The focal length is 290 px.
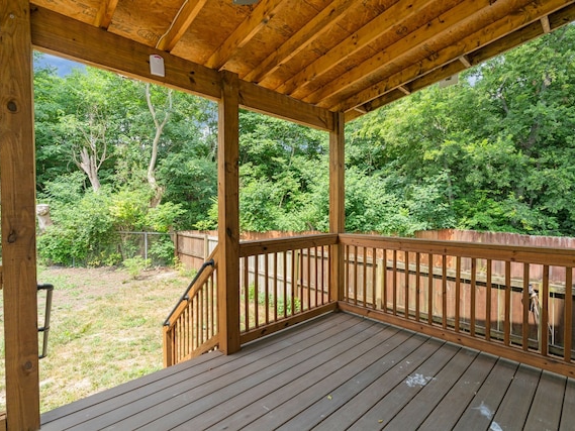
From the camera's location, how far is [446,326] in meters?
2.74

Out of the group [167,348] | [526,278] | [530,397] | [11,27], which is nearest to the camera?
[11,27]

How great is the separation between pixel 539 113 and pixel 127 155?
12544 mm

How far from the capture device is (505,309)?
7.58 feet

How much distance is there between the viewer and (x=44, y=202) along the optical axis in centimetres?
881

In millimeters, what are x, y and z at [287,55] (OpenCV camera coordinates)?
(2, -1337, 2394)

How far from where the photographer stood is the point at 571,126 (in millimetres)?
7099

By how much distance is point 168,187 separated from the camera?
10.6 m

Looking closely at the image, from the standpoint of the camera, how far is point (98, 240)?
8638 mm

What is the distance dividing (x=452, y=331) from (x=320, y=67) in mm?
2763

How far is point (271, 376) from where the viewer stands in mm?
2158

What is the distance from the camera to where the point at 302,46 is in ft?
7.60

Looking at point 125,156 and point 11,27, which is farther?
point 125,156

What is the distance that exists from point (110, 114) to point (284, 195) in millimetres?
7383

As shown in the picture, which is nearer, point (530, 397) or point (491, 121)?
point (530, 397)

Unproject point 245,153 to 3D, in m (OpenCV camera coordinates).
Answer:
(-1.49, -2.18, 10.21)

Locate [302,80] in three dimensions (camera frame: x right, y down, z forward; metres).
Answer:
(0.15, -1.33, 2.82)

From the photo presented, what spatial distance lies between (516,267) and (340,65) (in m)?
4.33

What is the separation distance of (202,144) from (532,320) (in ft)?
36.1

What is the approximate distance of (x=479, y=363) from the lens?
2288 mm

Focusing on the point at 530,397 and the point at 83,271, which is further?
the point at 83,271

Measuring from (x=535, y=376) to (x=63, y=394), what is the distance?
5.01 meters

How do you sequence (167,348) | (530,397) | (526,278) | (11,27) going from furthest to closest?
1. (167,348)
2. (526,278)
3. (530,397)
4. (11,27)
